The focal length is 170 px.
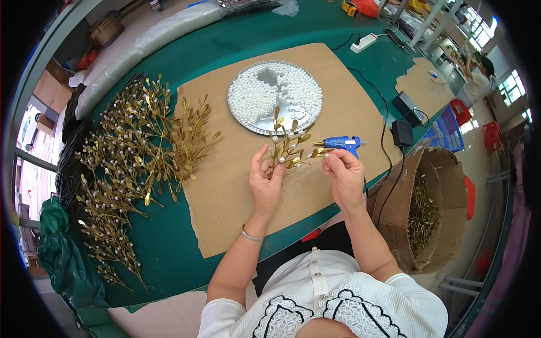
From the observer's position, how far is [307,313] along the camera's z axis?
0.171m

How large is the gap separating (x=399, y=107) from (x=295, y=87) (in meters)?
0.400

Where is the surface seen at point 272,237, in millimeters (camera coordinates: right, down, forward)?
(1, 166, 380)

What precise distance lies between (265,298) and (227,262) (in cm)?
11.9

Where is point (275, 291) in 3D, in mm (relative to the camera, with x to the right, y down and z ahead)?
(6, 221, 246)

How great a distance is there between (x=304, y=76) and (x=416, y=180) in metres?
0.826

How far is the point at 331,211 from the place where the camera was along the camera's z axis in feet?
1.346

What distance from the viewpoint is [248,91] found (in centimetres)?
44.8

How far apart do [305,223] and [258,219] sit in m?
0.125

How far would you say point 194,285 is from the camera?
342 millimetres

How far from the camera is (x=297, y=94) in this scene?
0.449m

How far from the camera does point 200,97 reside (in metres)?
0.470

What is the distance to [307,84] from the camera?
459mm

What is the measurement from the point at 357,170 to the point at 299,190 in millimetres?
159

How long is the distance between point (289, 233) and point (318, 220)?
0.079 metres

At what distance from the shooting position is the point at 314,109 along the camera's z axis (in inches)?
17.45

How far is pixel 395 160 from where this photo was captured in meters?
0.426

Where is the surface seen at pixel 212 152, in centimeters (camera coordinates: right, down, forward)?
(-15.1, -3.3, 41.8)
